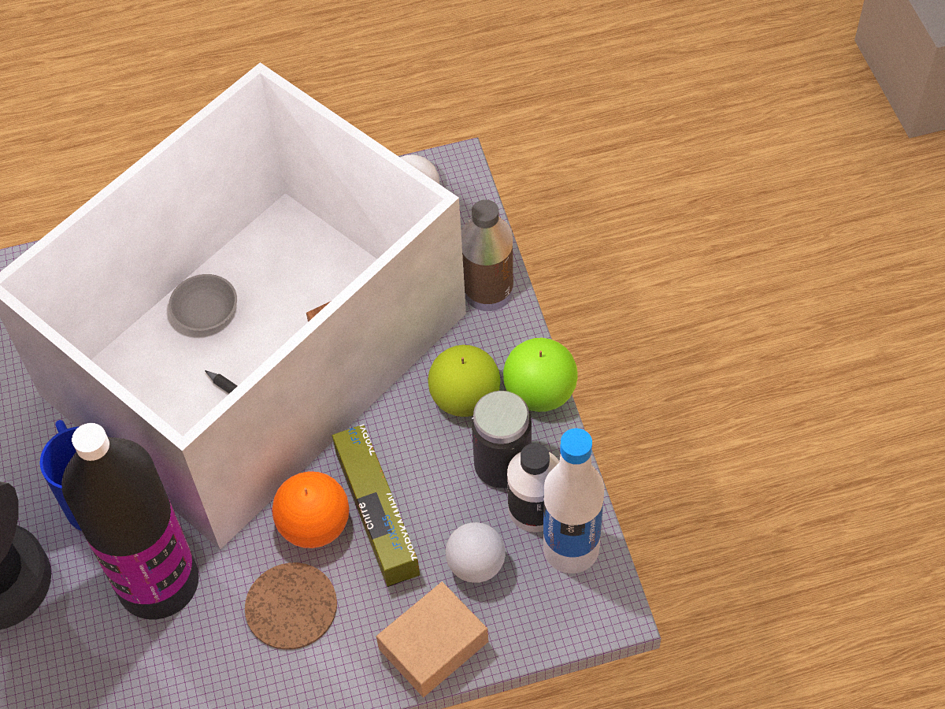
[INFO] Euclidean the bottle near (129, 523)–the box near (432, 639): 1.1ft
[INFO] Euclidean the point at (522, 249)–the point at (582, 407): 1.1ft
[INFO] Euclidean the point at (342, 407)–the point at (851, 506): 3.4ft
[INFO] Euclidean the point at (487, 558)–the point at (613, 376): 3.2ft
[INFO] the box near (432, 639) z distance from camera: 5.3ft
